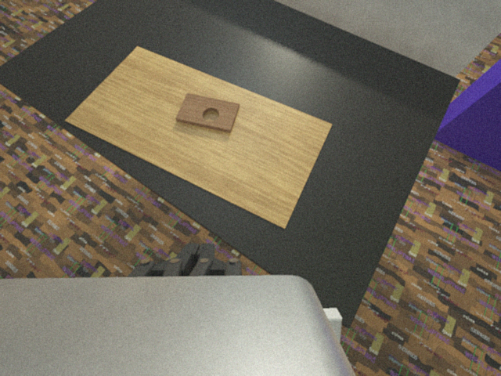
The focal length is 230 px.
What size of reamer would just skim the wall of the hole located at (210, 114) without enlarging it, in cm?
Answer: 3
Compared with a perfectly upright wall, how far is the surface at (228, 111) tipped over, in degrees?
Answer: 90
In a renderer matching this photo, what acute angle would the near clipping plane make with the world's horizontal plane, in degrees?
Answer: 22
